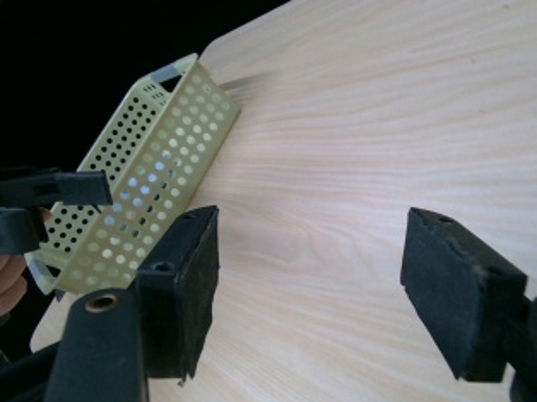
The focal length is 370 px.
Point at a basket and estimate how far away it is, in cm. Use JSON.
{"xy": [156, 147], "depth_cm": 39.7}
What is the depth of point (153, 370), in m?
0.074
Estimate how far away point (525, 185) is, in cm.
18.8
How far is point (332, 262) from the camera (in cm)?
24.7
